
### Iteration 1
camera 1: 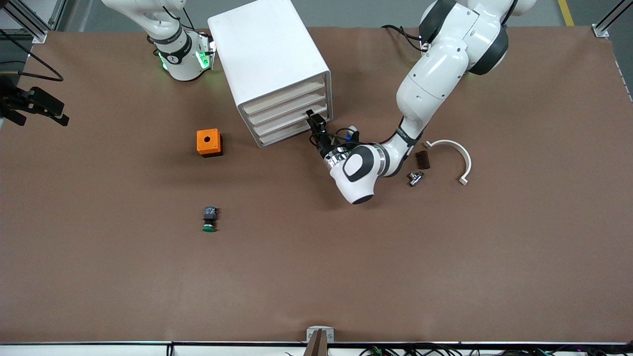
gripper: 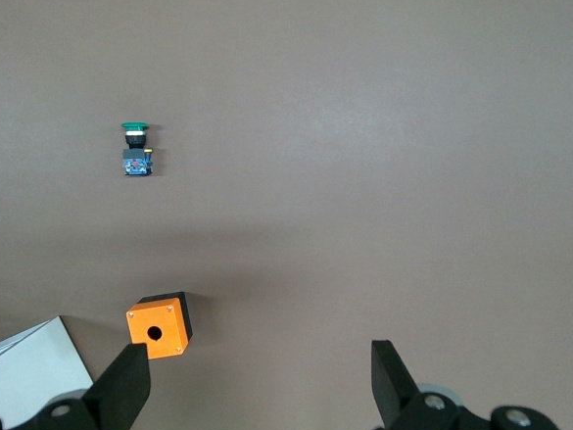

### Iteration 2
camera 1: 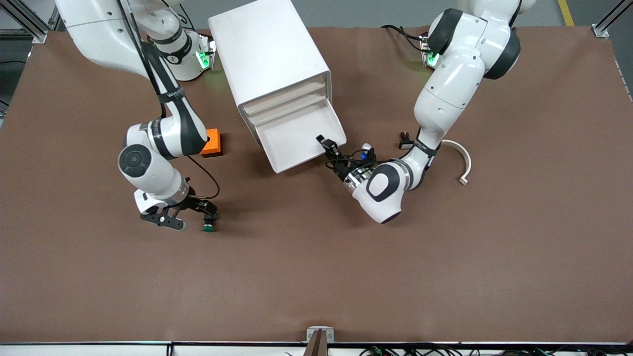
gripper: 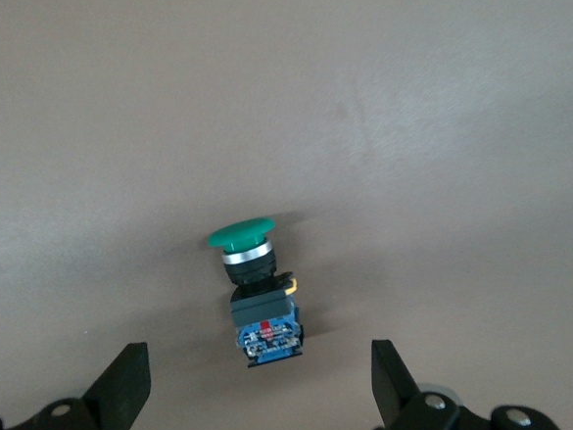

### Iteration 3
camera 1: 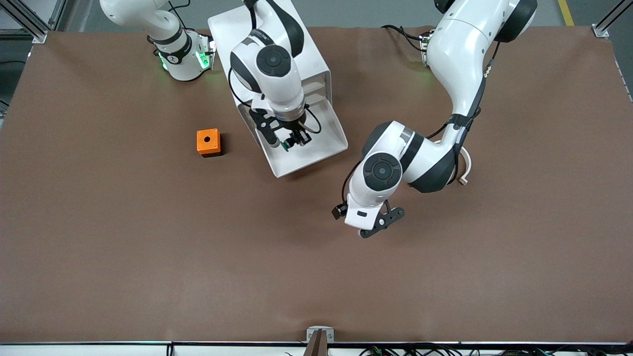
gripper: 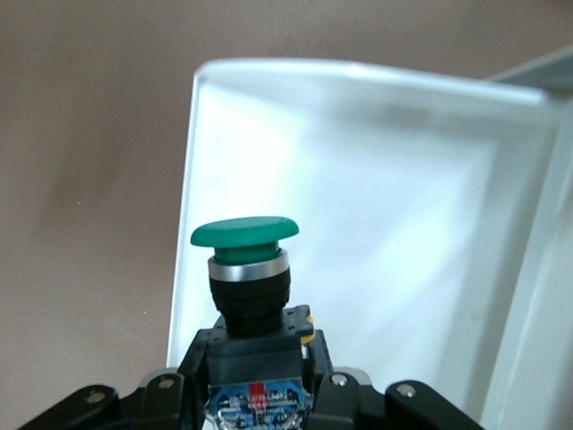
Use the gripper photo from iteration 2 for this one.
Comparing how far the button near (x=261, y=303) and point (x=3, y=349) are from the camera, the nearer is the button near (x=261, y=303).
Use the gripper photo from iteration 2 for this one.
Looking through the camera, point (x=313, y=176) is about 23 cm away.
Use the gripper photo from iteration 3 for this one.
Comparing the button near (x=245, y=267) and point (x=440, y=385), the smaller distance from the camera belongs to the button near (x=245, y=267).
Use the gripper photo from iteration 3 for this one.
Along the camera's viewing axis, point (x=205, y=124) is 26 cm out.
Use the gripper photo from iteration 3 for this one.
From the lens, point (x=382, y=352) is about 29 cm away.
